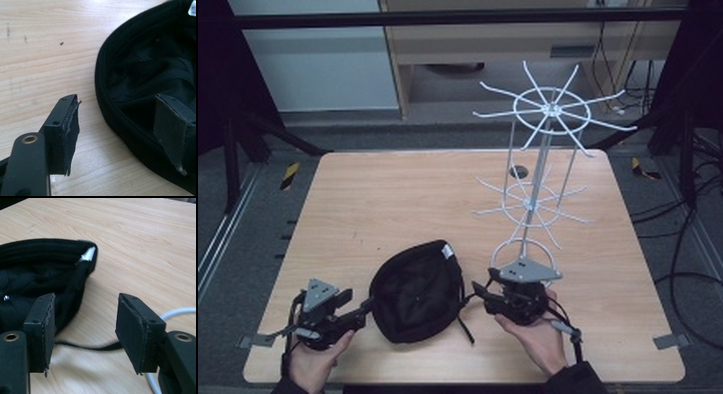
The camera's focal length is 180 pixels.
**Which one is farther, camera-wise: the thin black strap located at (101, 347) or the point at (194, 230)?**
point at (194, 230)

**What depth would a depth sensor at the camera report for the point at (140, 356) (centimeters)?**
8.0

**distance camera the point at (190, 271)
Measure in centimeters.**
27.7

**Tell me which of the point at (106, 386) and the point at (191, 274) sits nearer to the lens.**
point at (106, 386)

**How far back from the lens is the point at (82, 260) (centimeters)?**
18.9

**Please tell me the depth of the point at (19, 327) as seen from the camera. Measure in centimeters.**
17.4

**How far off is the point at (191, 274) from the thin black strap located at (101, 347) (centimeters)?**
17.3

